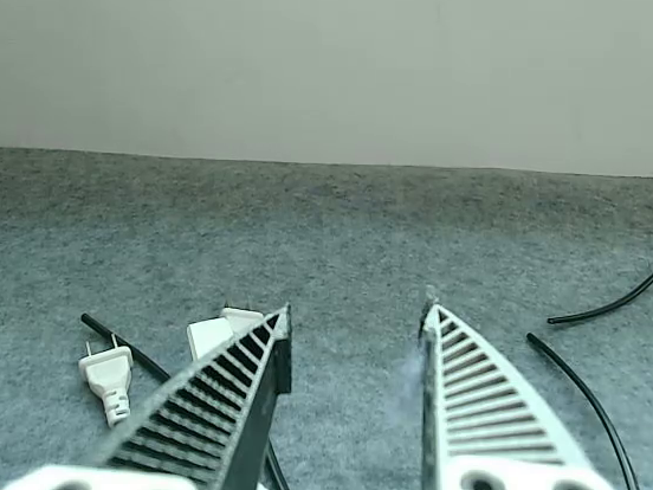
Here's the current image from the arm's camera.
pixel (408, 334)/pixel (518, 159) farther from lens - Pixel (518, 159)
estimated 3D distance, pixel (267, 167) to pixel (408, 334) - 21.0 cm
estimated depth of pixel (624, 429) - 25.8 cm
